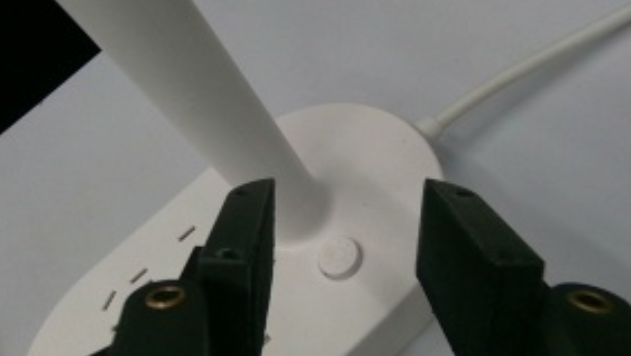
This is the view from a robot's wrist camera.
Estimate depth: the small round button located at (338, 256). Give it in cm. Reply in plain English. The camera is separated from the small round button located at (338, 256) by 15.3 centimeters.
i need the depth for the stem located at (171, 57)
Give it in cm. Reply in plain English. Seen from the camera, the stem located at (171, 57) lies at a depth of 10.2 centimeters.
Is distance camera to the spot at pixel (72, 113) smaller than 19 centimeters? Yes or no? no
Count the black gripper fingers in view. There are two black gripper fingers.
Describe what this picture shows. Two black gripper fingers are positioned over the white base of a lamp-like device, which has a thick post, a round button and a white cord, on a pale surface.
